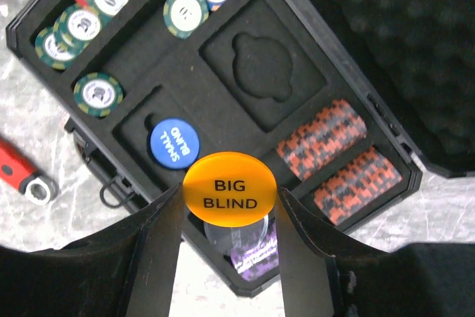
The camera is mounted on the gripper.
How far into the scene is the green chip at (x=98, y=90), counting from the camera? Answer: 25.7 centimeters.
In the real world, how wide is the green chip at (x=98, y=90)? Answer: 4.0 centimeters.
